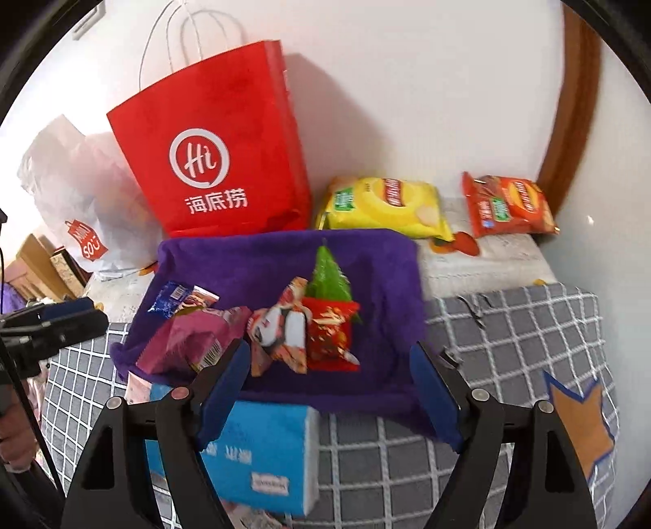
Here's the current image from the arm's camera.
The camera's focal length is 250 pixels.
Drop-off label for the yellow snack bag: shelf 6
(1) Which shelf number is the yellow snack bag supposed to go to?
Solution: The yellow snack bag should go to shelf 6.
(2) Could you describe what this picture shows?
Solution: A robot gripper's dark jaws reach over a table with snack packets on a purple cloth, a blue pack in front, and shopping bags and more snacks behind.
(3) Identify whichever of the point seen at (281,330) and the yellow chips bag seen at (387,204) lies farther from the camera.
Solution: The yellow chips bag sits farther back.
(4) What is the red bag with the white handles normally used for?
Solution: Carrying shopping or gifts.
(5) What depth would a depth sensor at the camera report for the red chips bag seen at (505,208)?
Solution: 32.0 cm, roughly.
